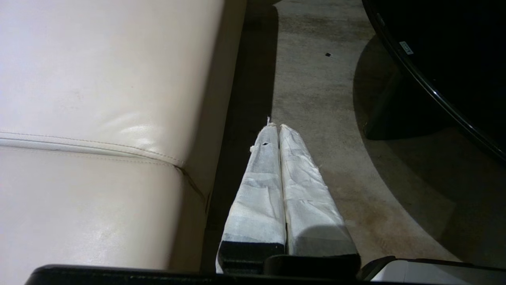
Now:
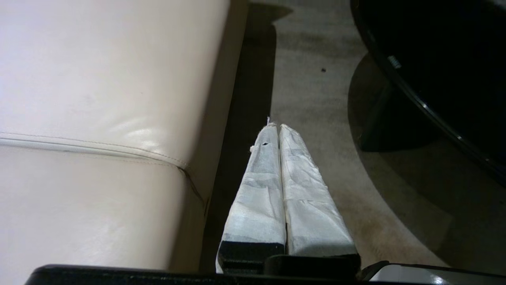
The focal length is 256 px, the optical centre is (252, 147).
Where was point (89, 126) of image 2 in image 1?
[80, 124]
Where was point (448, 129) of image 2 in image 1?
[463, 121]
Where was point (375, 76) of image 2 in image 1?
[382, 60]
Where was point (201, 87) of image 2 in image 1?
[198, 78]
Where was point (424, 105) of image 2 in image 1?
[438, 95]
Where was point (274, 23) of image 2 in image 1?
[276, 4]
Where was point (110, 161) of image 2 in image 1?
[103, 161]
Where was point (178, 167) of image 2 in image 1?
[174, 165]
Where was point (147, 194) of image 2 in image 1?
[143, 196]
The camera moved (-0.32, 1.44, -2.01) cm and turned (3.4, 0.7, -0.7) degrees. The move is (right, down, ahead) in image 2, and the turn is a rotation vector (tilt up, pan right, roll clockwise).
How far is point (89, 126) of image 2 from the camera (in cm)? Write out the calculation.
Same point in image 1: (80, 124)
Lens distortion: small
With the camera's turn undone = (80, 124) rotated by (-3.4, -0.7, 0.7) degrees = (76, 137)
Disparity in x = 76 − 89 = -13 px
Pixels from centre = 76 − 252 = -176 px
Depth = (focal length × move right − pixels from centre × move ahead) / disparity = (256 × (-0.32) − (-176) × (-2.01)) / (-13) = (-81.92 − 353.76) / (-13) = -435.68 / (-13) = 33.5 cm
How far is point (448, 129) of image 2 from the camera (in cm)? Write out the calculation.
Same point in image 1: (463, 121)
Lens distortion: small
With the camera's turn undone = (463, 121) rotated by (-3.4, -0.7, 0.7) degrees = (457, 139)
Disparity in y = 139 − 129 = 10 px
Pixels from centre = 139 − 147 = -8 px
Depth = (focal length × move down − pixels from centre × move ahead) / disparity = (256 × 1.44 − (-8) × (-2.01)) / 10 = (368.64 − 16.08) / 10 = 352.56 / 10 = 35.3 cm
